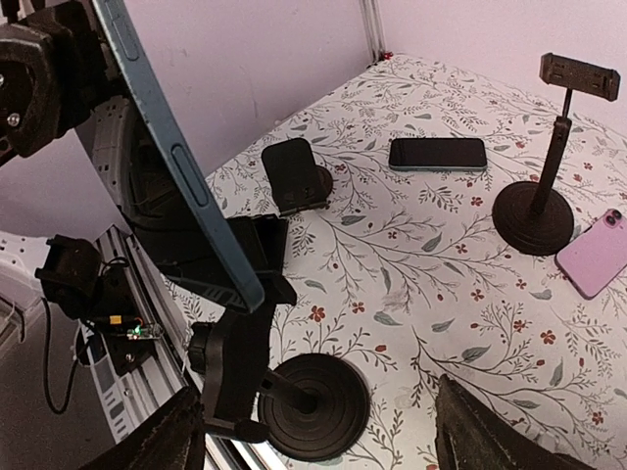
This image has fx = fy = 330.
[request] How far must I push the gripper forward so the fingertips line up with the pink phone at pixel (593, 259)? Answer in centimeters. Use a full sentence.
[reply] Ignoring sideways offset, the pink phone at pixel (593, 259) is ahead of the fingertips along the gripper's axis by 19.1 centimeters.
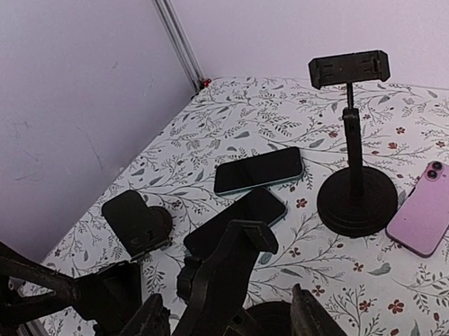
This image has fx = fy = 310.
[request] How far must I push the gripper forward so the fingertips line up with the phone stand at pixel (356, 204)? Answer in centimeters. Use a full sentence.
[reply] Ignoring sideways offset, the phone stand at pixel (356, 204) is ahead of the fingertips along the gripper's axis by 23.8 centimeters.
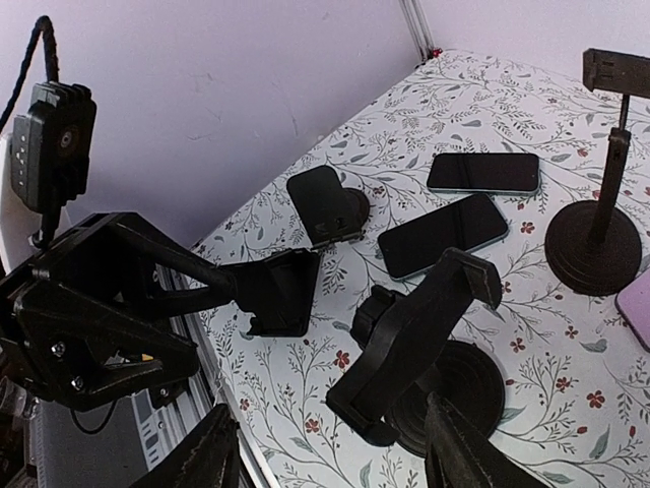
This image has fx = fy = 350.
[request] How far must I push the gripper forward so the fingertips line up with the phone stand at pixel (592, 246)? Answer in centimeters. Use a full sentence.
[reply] Ignoring sideways offset, the phone stand at pixel (592, 246) is ahead of the fingertips along the gripper's axis by 18.3 centimeters.
